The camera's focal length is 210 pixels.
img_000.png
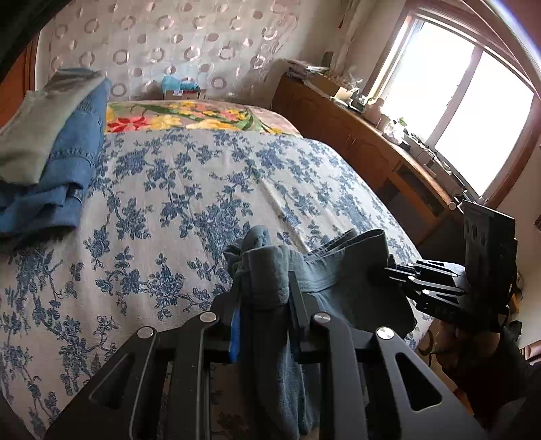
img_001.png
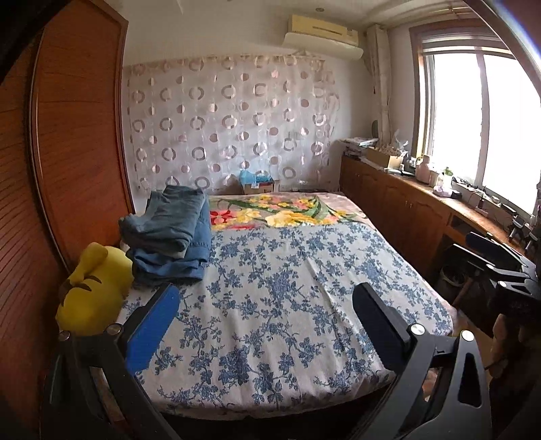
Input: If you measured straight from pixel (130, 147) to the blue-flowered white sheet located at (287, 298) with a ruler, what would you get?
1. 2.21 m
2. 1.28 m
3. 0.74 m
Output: 1.
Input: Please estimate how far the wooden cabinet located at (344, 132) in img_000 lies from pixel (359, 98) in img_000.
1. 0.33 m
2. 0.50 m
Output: 2.
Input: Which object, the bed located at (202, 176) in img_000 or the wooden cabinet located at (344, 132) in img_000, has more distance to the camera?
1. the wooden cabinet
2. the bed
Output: 1.
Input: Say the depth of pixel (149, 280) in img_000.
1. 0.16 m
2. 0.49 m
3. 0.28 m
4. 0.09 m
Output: 1.
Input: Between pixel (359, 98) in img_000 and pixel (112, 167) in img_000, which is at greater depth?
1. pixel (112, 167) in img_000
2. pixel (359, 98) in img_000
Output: 2.
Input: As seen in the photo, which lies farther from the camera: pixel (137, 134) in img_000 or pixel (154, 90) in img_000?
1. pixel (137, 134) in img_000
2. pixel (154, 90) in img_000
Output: 2.
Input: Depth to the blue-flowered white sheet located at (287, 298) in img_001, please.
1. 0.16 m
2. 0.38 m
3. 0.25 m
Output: 2.
